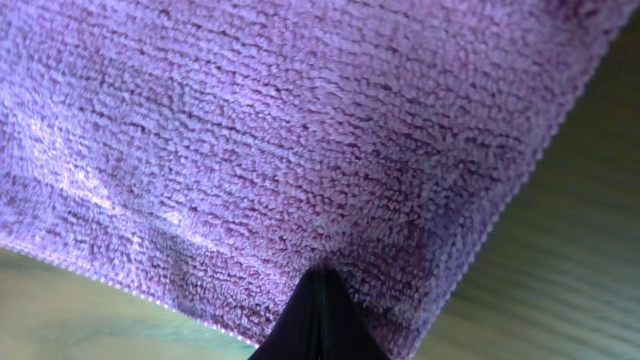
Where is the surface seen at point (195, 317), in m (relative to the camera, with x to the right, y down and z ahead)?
(-0.041, 0.047, 0.108)

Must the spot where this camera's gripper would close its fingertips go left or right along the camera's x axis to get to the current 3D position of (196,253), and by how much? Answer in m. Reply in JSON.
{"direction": "left", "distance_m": 0.037}

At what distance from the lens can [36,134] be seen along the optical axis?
9.6cm

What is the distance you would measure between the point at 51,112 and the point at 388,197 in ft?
0.325

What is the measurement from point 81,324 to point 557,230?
0.526 ft

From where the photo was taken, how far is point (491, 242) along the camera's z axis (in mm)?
84

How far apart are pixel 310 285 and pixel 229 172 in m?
0.037

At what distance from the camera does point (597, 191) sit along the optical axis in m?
0.075

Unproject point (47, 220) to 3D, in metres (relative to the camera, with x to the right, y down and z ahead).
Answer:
(-0.089, 0.014, 0.106)

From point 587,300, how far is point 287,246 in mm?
81

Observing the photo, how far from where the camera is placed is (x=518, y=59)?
0.070 meters

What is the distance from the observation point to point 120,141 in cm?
9.2

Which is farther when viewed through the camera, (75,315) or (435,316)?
(75,315)

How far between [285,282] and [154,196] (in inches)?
1.83

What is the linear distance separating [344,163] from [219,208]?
0.127 ft

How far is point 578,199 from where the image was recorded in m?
0.077

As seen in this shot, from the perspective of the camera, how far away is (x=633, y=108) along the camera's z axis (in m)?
0.069

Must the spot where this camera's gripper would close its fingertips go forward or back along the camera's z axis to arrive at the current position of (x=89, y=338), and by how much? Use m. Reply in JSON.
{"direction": "forward", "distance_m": 0.028}

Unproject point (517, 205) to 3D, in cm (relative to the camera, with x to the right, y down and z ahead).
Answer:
(5.0, 0.7, 8.0)

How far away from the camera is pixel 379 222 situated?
87 mm

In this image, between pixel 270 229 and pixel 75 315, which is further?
pixel 75 315

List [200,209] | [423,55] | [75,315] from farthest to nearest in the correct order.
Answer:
[75,315] > [200,209] > [423,55]

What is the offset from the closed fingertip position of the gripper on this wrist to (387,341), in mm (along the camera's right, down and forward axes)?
(21, 14, 2)

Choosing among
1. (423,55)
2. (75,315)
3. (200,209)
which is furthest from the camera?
(75,315)

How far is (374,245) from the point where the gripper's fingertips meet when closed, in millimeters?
24

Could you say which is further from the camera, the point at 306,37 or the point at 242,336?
the point at 242,336

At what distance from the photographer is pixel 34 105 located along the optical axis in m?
0.093
